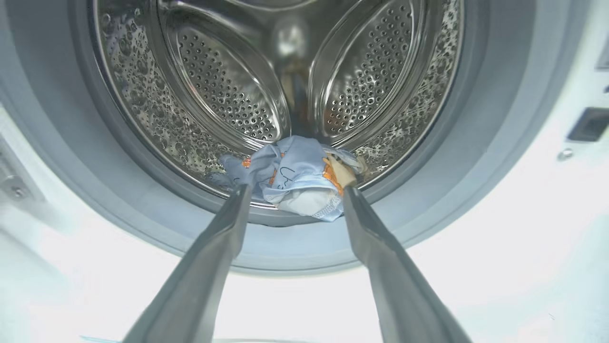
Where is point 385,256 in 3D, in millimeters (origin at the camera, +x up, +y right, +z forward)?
(-27, 25, 71)

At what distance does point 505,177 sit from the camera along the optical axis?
155 mm

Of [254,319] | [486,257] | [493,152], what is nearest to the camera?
[493,152]

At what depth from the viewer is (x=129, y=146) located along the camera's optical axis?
0.723 feet

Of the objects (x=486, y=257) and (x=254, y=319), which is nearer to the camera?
(x=486, y=257)

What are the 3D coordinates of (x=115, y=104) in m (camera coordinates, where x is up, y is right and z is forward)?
(0.056, -0.171, 0.210)

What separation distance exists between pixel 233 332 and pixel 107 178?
0.741 ft

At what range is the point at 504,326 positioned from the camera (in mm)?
249

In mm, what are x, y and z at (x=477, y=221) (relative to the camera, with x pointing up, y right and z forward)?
(-44, 137, 180)

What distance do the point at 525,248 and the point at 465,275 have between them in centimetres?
5.5

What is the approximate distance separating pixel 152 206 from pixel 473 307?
328 mm

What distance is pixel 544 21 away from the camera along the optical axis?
97mm

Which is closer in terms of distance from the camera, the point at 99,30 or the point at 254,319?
the point at 99,30

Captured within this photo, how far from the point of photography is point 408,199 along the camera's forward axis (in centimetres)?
19.7

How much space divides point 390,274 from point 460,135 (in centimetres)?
13.8

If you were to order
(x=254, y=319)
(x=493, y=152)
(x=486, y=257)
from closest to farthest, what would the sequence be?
(x=493, y=152) < (x=486, y=257) < (x=254, y=319)

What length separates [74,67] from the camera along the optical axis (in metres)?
0.166

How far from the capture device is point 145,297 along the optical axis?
0.844ft

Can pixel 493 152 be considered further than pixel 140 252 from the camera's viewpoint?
No

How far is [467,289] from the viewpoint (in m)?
0.215

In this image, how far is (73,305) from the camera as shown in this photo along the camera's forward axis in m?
0.281

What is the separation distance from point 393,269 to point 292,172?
6.46 inches

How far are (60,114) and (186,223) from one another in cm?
13.4
